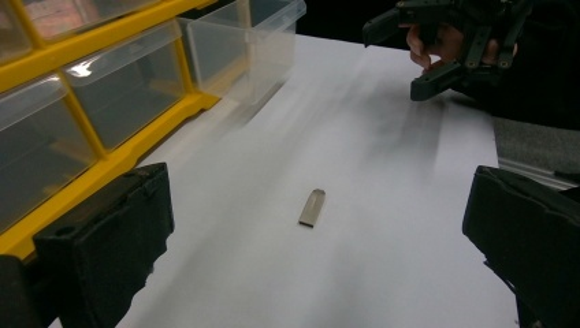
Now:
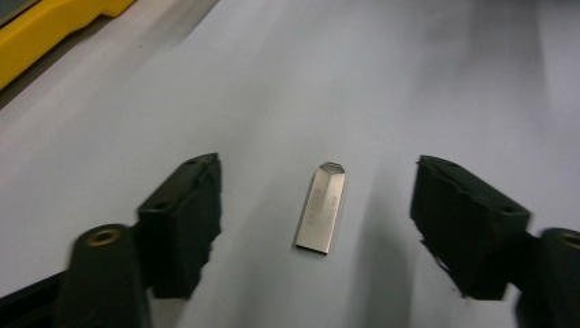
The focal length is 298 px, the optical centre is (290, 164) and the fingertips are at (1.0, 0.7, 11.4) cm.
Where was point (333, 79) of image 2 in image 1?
[324, 151]
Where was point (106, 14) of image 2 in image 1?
[204, 108]
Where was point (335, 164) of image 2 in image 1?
[321, 190]
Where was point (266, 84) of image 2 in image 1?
[289, 151]
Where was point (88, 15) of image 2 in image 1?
[196, 109]
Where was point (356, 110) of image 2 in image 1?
[334, 166]
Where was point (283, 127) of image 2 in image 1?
[297, 172]
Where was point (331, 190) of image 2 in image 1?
[317, 200]
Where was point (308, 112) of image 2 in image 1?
[310, 166]
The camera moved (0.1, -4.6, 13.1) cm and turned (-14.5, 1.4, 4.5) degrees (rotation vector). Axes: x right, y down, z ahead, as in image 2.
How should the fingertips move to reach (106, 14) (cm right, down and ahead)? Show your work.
In image 1: (204, 108)
Lens distortion: small
Without the rotation = (204, 108) rotated by (14.5, -1.4, -4.5) degrees = (181, 32)
Shift in x = 181 - 106 = 75 px
Pixels from centre = 181 - 290 = -109 px
Depth = (focal length * move right - pixels from centre * move ahead) / shift = (298 * 0.1 - (-109) * 13.1) / 75 = (29.8 - (-1427.9)) / 75 = 1457.7 / 75 = 19.4 cm
Right of the camera ~ -12.1 cm
Down from the camera ~ -9.9 cm
From the fingertips = (right, down, depth) - fingertips = (-12.1, -9.9, 19.4) - (1.0, 0.7, 11.4) = (-13.1, -10.6, 8.0) cm
Between the fingers? no
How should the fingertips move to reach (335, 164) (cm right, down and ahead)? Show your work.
In image 1: (321, 190)
Lens distortion: small
Without the rotation = (321, 190) rotated by (14.5, -1.4, -4.5) degrees = (313, 112)
Shift in y = 112 - 164 = -52 px
Pixels from centre = 112 - 164 = -52 px
Depth = (focal length * move down - pixels from centre * move ahead) / shift = (298 * (-4.6) - (-52) * 13.1) / (-52) = (-1370.8 - (-681.2)) / (-52) = -689.6 / (-52) = 13.3 cm
Right of the camera = (x - centre x) * depth / focal length = (335 - 290) * 13.3 / 298 = 2.0 cm
Down from the camera = (y - centre y) * depth / focal length = (164 - 164) * 13.3 / 298 = 0.0 cm
From the fingertips = (right, down, depth) - fingertips = (2.0, 0.0, 13.3) - (1.0, 0.7, 11.4) = (1.0, -0.7, 1.9) cm
Between the fingers? no
